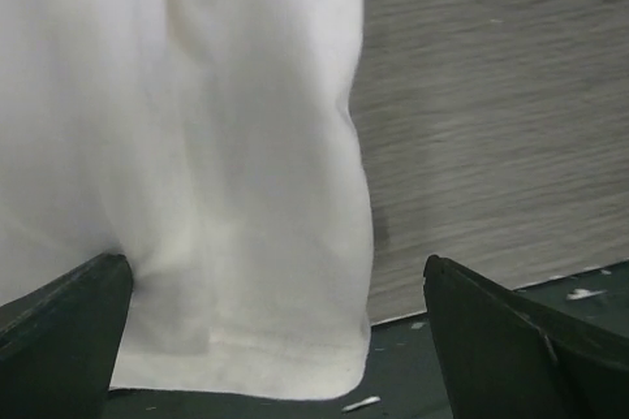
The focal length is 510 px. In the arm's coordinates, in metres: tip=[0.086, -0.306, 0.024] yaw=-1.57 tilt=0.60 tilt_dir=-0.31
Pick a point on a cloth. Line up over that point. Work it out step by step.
Cloth: pixel (111, 73)
Where the gripper would land: (271, 262)
Gap right in the picture ≈ -0.042 m
Gap up in the picture ≈ 0.055 m
Picture right, in the arm's axes = (cos(yaw), sin(yaw)) = (cos(-1.57), sin(-1.57)) = (0.001, -1.000)
Picture up, in the arm's axes = (-sin(yaw), cos(yaw)) = (1.000, 0.001)
Move = gap right × picture right + gap up × picture up = -0.042 × (0.001, -1.000) + 0.055 × (1.000, 0.001) = (0.055, 0.042) m
New position = tip + move = (0.086, -0.306) + (0.055, 0.042) = (0.141, -0.264) m
Length of the move = √(0.055² + 0.042²) = 0.069 m
Lined up already (within 0.02 m)? 0.069 ≥ 0.02, so no
